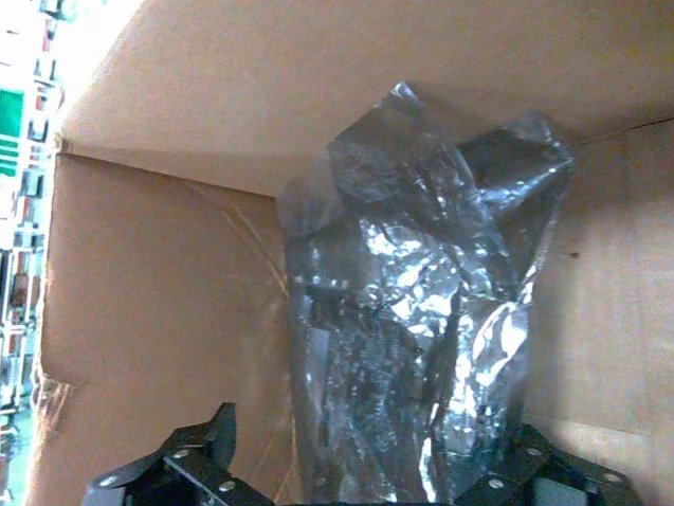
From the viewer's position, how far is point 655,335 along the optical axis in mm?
149

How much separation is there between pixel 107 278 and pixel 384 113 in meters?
0.146

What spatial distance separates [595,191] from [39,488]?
10.13 inches

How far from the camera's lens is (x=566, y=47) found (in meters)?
0.110

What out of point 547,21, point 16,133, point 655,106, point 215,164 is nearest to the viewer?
point 547,21

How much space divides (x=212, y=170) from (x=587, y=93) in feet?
0.535

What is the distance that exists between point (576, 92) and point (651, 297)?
8.0cm

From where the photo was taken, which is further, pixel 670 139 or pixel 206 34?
pixel 670 139

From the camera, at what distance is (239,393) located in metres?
0.238

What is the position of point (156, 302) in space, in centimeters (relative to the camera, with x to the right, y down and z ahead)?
(-9.1, 2.5, 20.7)

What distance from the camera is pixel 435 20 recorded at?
102 millimetres

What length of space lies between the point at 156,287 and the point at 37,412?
0.231 feet

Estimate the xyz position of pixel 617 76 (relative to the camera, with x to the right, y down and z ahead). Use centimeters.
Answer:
(8.4, -5.3, 12.3)

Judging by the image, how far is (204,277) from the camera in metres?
0.227

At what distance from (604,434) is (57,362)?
0.224 metres

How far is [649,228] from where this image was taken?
0.152m

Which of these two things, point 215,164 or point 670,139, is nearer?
point 670,139

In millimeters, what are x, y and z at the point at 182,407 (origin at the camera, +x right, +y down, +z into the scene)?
(-80, 80, 213)

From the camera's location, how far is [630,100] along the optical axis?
0.445 ft

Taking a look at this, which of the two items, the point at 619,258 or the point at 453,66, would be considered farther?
the point at 619,258

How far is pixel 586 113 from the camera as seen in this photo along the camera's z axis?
14.6 centimetres

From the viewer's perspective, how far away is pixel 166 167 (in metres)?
0.205

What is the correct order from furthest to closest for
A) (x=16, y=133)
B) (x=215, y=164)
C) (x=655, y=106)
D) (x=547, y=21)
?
(x=16, y=133), (x=215, y=164), (x=655, y=106), (x=547, y=21)
